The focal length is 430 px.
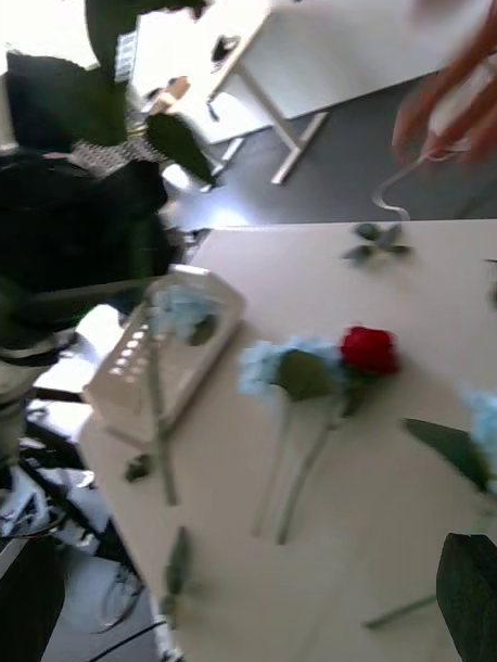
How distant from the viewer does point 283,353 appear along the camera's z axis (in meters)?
0.567

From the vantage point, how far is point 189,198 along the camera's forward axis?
155.22 inches

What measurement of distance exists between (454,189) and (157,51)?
2649 mm

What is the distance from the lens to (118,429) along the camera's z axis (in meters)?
0.793

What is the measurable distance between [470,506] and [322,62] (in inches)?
109.33

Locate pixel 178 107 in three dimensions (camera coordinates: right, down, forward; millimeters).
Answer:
(-448, -1428, 2726)

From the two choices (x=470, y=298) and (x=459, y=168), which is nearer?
(x=470, y=298)

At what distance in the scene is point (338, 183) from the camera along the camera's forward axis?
233.7 centimetres

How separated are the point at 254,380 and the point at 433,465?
0.816 feet

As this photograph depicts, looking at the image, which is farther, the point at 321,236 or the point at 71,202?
the point at 321,236

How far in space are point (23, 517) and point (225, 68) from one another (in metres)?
2.844

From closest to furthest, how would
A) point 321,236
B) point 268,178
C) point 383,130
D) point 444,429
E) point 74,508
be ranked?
point 444,429
point 321,236
point 74,508
point 383,130
point 268,178

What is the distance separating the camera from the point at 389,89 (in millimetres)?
2492

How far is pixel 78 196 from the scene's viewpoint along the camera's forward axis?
233mm

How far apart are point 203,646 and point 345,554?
0.239m

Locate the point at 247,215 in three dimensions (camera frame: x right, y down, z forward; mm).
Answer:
(-4, -782, 2898)

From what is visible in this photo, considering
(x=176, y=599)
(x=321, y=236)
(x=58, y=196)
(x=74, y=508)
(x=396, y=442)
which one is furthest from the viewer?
(x=74, y=508)

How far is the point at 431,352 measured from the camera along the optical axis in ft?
1.796

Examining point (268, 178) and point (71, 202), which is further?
point (268, 178)

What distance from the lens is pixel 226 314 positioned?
0.899 meters

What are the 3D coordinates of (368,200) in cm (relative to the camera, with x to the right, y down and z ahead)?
(58.0, -63.3, 208.0)

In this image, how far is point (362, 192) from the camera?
2145 millimetres

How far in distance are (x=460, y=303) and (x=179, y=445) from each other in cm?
54.0
